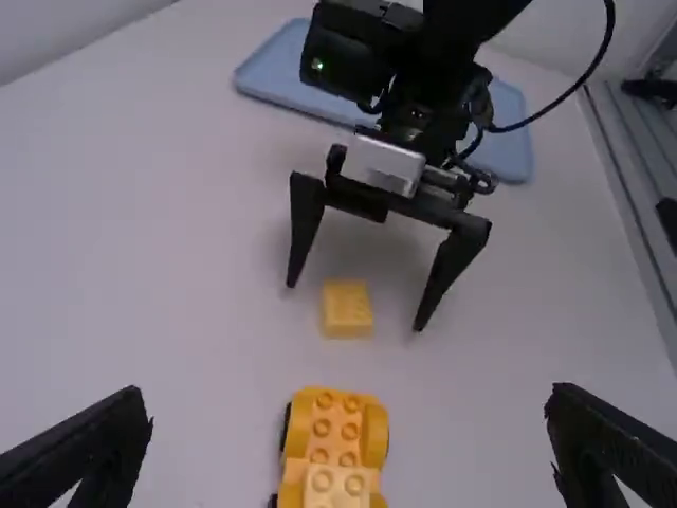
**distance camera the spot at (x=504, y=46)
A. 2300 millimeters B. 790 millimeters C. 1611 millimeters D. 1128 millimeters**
B

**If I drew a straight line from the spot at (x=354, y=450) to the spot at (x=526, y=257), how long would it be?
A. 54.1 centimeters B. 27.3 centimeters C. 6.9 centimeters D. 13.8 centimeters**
B

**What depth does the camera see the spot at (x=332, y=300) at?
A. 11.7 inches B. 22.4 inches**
A

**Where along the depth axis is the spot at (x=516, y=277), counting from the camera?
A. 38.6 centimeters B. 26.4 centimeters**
A

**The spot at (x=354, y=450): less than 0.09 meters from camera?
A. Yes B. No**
B

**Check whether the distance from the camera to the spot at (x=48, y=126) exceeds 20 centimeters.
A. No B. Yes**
B

